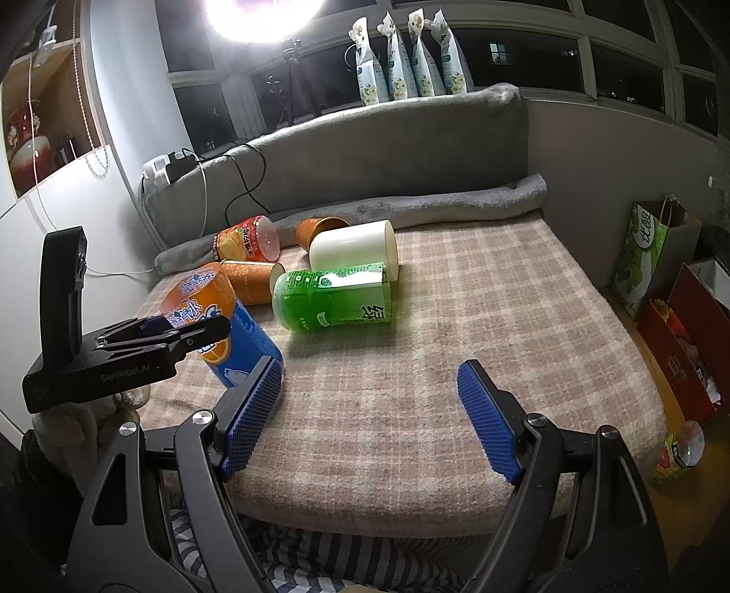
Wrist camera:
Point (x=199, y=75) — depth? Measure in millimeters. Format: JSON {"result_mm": 693}
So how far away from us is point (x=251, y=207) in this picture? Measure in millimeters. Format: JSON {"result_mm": 506}
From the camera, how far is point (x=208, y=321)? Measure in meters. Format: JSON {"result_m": 0.173}
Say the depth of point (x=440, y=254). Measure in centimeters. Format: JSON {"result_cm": 36.4}
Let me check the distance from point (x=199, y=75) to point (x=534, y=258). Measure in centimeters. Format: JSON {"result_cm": 121.0}
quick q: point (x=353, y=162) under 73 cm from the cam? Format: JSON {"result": true}
